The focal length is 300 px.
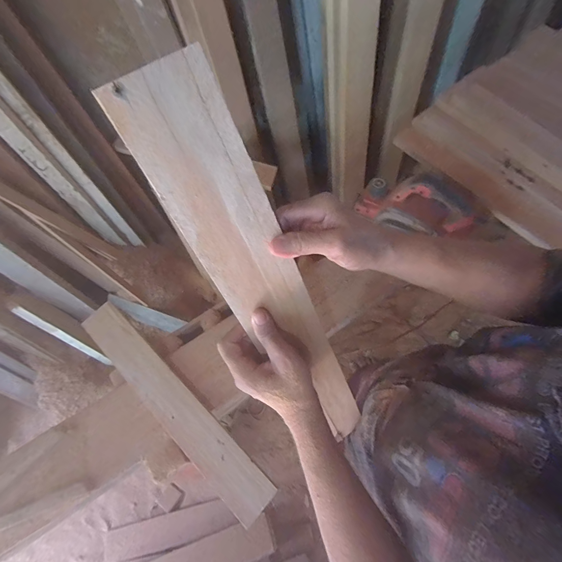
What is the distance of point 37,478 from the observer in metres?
0.603

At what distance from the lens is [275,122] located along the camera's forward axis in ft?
3.363

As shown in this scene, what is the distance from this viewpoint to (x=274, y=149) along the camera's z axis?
3.881 ft

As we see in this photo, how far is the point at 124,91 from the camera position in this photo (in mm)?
220

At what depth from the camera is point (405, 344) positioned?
1365mm

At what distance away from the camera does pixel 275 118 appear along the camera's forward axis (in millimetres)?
1010

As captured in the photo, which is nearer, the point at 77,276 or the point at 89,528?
the point at 77,276

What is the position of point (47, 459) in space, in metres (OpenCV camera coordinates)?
(-0.472, 0.361, 0.613)

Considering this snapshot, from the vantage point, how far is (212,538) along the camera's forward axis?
3.403 feet

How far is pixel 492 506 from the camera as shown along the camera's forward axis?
20.8 cm

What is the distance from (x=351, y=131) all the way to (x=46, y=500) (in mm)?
1252

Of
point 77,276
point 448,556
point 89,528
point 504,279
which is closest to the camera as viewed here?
point 448,556

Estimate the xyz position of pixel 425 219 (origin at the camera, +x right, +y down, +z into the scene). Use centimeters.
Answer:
(31.7, -13.6, 66.7)

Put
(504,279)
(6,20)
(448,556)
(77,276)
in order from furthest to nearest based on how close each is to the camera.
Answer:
(77,276)
(6,20)
(504,279)
(448,556)

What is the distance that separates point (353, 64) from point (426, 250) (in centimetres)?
84.7

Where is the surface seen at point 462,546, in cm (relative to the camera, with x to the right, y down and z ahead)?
(12.7, 18.5, 21.2)

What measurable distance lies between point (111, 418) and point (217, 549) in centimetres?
71.4

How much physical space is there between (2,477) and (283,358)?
664mm

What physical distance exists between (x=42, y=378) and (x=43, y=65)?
933 millimetres

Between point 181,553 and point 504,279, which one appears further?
point 181,553

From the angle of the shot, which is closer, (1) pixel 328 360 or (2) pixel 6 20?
(1) pixel 328 360

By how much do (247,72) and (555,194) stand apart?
0.903m

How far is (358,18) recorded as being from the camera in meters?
0.820
